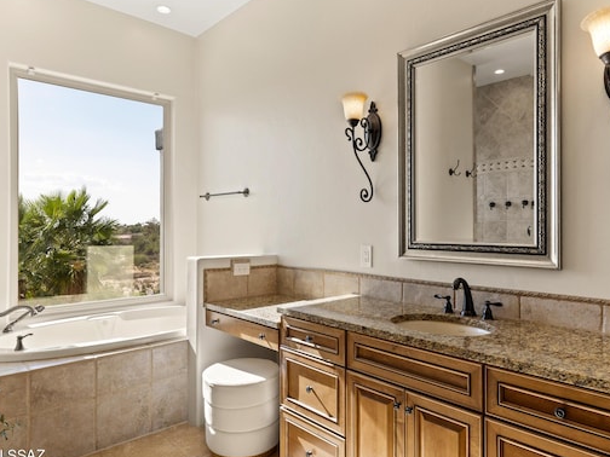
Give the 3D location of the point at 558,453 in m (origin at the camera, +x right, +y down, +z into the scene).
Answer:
(0.68, 0.61, 1.12)

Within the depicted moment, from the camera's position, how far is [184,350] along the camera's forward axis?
281cm

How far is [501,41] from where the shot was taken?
1.76 m

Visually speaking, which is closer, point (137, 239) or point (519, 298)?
point (519, 298)

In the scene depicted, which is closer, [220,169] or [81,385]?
[81,385]

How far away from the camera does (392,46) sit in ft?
7.26

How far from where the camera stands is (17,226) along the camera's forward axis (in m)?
3.10

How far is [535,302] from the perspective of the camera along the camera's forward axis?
65.3 inches

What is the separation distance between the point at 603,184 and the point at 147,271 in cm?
336

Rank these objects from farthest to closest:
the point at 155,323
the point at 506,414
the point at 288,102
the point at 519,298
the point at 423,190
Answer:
the point at 155,323, the point at 288,102, the point at 423,190, the point at 519,298, the point at 506,414

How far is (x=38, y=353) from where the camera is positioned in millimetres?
2428

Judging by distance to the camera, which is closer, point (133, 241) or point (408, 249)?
point (408, 249)

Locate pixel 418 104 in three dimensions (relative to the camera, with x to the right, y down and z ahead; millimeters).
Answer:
(574, -628, 2095)

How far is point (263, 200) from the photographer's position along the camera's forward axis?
3.10 metres

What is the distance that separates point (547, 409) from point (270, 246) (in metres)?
2.14

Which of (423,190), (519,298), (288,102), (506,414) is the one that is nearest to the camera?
(506,414)

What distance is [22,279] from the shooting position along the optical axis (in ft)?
10.3

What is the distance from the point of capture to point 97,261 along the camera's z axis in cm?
345

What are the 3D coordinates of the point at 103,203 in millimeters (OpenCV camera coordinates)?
(-1625, -202, 3494)

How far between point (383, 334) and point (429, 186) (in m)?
0.85

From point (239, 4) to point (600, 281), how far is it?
10.1 ft

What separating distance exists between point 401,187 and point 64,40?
9.19 ft

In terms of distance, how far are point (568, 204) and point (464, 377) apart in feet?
2.63
